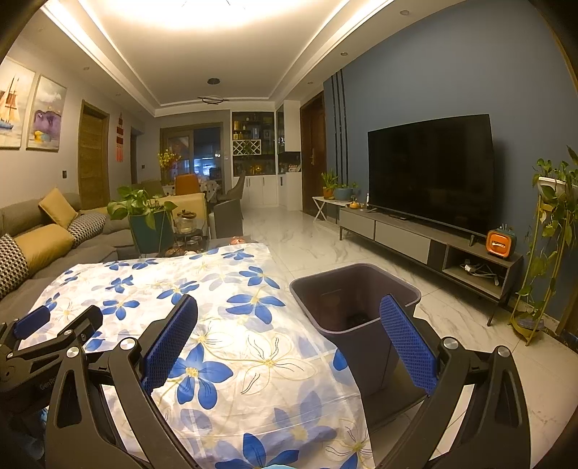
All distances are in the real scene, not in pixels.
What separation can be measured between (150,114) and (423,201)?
490.7cm

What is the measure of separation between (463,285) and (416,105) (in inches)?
60.83

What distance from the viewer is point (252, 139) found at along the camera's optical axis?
4599 mm

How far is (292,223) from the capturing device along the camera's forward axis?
3.38m

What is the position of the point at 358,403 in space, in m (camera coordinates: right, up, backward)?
(0.065, -0.155, -0.159)

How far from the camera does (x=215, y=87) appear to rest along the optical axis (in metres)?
3.28

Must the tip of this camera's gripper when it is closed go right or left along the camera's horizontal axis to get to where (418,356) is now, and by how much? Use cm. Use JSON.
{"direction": "right", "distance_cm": 5.2}

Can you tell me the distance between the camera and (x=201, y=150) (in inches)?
174.54

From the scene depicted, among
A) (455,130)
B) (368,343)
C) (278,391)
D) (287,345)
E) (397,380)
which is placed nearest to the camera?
(278,391)

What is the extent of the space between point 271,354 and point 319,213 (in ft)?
11.02

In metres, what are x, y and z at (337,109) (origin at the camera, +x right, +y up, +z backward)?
(0.701, 1.830, -2.774)

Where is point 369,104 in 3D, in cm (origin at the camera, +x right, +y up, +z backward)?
(92.2, 152.4, -211.7)

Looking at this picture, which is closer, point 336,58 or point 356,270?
point 356,270

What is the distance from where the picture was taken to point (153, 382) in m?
0.06

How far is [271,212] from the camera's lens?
4.38 metres

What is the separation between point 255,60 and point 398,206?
2.80m

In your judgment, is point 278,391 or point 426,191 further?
point 426,191

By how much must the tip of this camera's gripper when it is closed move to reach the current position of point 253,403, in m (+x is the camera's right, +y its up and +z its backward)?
(-0.033, -0.112, -0.028)

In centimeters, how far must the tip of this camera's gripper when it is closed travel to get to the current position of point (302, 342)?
12.9

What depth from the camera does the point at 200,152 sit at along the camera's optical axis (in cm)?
443.8

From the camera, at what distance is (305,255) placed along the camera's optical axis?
2.08 m

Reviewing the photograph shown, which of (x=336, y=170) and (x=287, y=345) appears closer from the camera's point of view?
(x=287, y=345)

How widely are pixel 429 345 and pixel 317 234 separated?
2.68 metres

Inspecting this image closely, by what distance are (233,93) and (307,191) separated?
99.89 inches

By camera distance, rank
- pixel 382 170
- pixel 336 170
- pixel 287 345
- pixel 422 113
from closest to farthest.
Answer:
pixel 287 345
pixel 422 113
pixel 382 170
pixel 336 170

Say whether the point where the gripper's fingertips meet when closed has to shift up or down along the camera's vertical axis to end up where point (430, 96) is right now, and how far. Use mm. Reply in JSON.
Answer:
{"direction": "up", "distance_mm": 1215}

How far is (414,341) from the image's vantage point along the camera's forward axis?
75 millimetres
